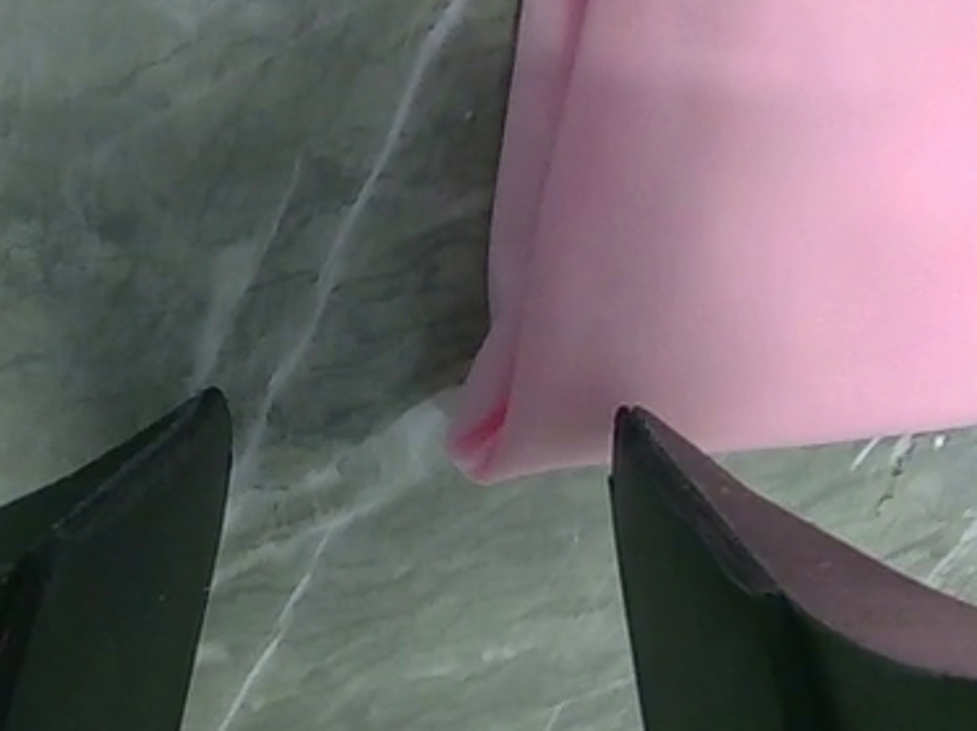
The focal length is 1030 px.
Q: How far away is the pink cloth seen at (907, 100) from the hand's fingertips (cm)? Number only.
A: 9.1
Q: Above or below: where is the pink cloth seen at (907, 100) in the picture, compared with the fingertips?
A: above
